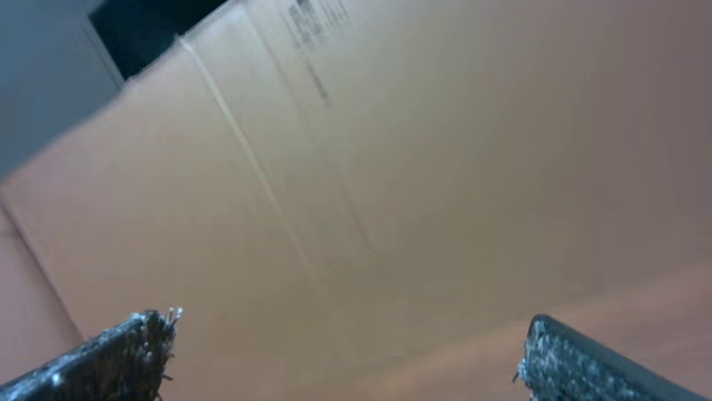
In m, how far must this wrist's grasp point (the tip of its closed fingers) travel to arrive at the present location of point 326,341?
0.707

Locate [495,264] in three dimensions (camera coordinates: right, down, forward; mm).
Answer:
(252, 116, 635)

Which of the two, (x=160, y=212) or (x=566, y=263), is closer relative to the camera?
(x=566, y=263)

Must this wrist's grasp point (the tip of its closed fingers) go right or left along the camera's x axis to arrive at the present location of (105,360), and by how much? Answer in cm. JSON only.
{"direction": "left", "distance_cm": 5.0}

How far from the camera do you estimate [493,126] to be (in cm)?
59.2

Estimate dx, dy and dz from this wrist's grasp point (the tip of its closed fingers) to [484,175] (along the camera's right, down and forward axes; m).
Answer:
(0.223, -0.074, 0.516)

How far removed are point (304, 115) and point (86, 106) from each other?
308.5 cm

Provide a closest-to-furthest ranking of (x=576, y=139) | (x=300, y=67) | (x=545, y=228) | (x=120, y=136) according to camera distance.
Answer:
(x=576, y=139), (x=545, y=228), (x=300, y=67), (x=120, y=136)

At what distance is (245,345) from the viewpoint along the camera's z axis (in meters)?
0.804

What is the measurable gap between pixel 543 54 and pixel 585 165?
18.7cm

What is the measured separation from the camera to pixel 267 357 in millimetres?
794

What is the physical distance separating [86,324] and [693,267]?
4.225 ft

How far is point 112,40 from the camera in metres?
2.782

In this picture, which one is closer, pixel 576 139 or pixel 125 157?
pixel 576 139

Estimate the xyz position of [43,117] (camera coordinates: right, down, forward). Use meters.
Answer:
(-2.580, -0.678, 2.983)

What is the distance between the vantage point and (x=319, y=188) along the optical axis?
69.0 centimetres

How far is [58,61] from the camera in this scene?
284.6cm

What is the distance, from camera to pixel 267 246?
2.435 ft

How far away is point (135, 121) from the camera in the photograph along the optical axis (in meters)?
0.763

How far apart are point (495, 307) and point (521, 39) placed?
454 millimetres

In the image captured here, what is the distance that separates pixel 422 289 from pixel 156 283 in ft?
1.993

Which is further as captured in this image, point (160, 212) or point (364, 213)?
point (160, 212)

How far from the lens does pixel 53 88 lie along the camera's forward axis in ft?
9.528

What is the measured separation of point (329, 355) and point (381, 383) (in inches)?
4.80

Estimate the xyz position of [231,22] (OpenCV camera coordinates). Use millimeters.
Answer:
(-225, -327, 668)

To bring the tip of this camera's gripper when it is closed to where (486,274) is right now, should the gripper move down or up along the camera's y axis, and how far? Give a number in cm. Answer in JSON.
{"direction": "down", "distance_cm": 10.0}

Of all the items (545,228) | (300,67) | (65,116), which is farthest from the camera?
(65,116)
